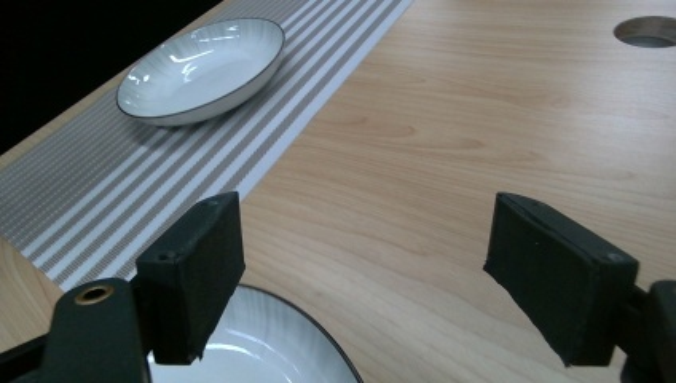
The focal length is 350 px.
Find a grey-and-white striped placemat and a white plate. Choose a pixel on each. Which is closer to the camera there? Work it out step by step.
Grey-and-white striped placemat: pixel (98, 190), depth: about 30.3 cm
White plate: pixel (208, 69), depth: about 39.8 cm
Depths: 30.3 < 39.8
Closer to the camera: grey-and-white striped placemat
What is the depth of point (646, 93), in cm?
23.3
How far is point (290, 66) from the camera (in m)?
0.37
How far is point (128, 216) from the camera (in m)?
0.27
